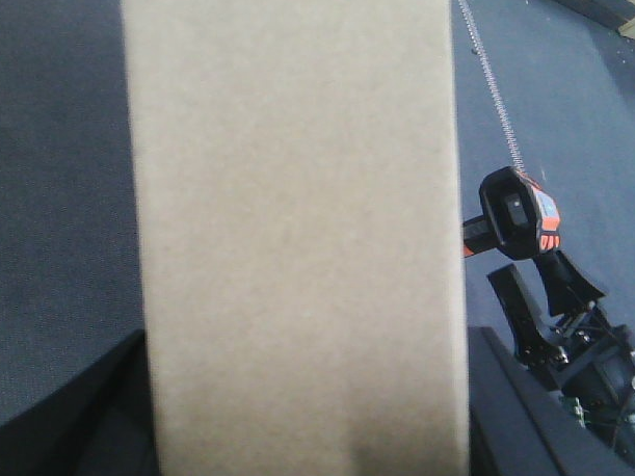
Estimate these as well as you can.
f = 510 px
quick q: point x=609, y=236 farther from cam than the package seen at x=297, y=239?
yes
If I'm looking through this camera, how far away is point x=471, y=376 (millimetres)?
82 millimetres, roughly.
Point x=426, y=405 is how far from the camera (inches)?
Depth: 2.9 inches.
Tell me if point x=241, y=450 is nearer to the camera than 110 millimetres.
yes
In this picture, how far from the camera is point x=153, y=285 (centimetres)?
Approximately 7.3 centimetres.
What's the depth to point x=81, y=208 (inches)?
The depth is 14.1 inches.
